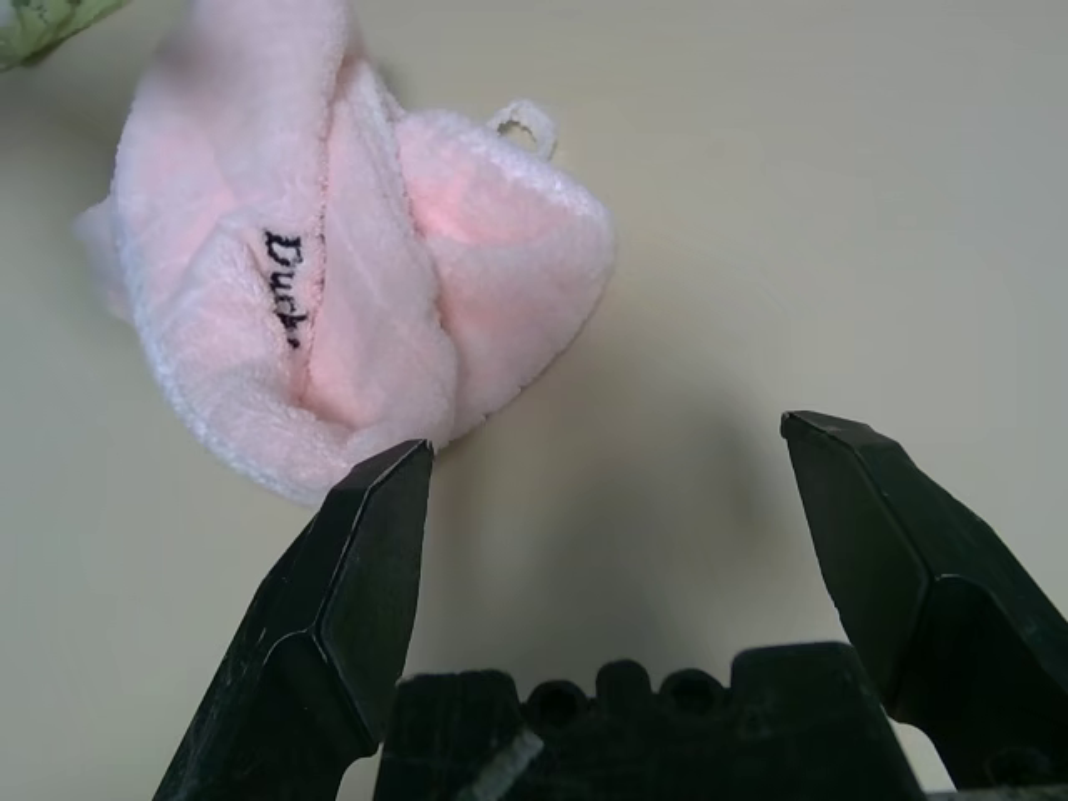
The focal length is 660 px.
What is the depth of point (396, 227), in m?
0.172
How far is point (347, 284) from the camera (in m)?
0.169
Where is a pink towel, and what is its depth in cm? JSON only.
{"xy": [342, 271], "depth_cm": 16.9}
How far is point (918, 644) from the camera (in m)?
0.081
